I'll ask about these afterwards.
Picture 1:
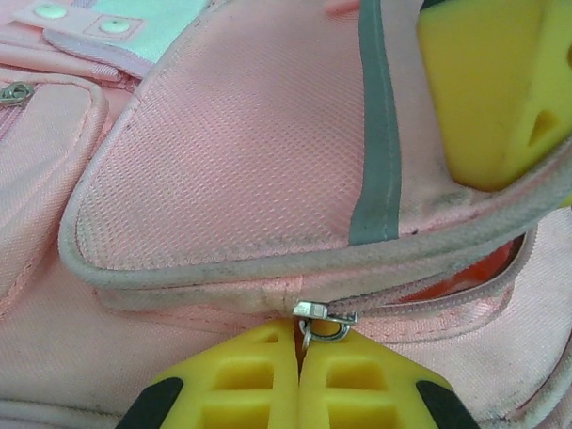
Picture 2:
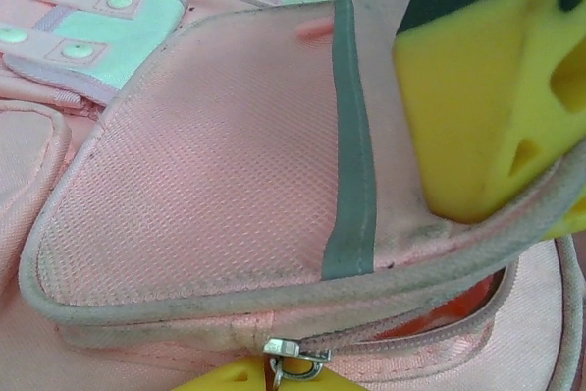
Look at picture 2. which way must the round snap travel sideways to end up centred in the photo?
right
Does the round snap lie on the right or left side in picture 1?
left
